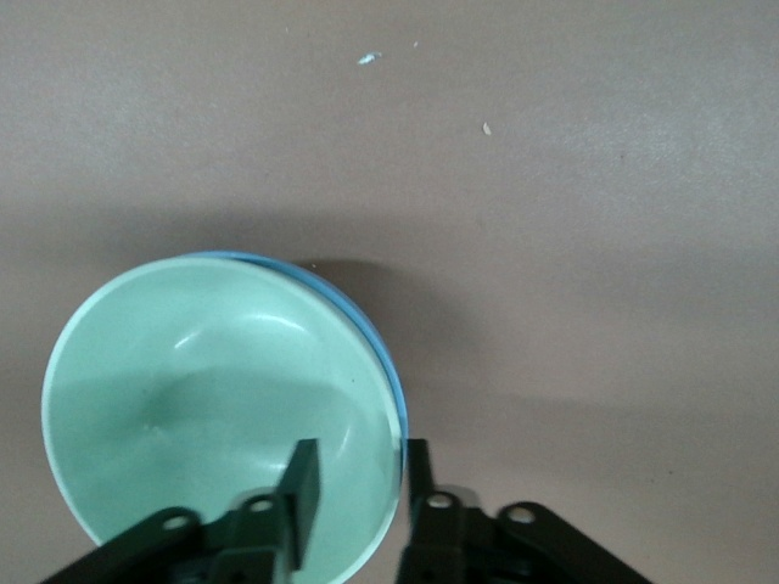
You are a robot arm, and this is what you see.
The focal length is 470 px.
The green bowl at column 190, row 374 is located 0.093 m from the end effector's fingertips.
